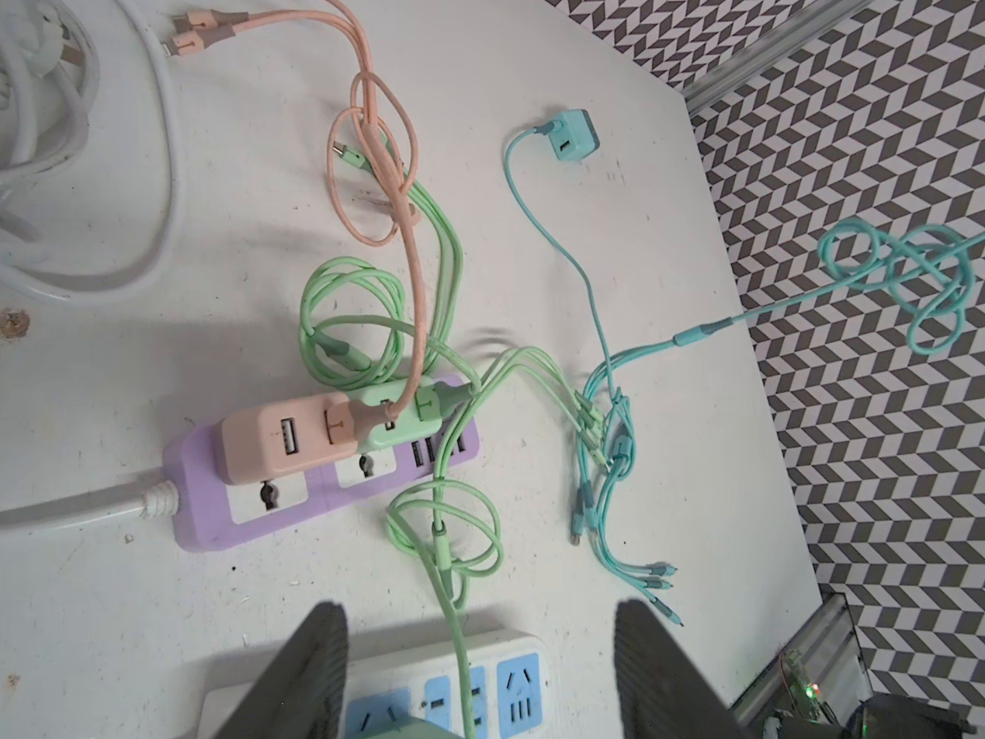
Q1. An arrow in the image starts at the white power strip at (400, 685) and ends at the purple power strip at (204, 524). Ignoring vertical movement, which way does it point, left or right?
[a] right
[b] left
A1. b

Q2. In the horizontal range covered by the white power strip at (400, 685) and the purple power strip at (204, 524), is the white power strip at (400, 685) at the right or left end?
[a] right
[b] left
A2. a

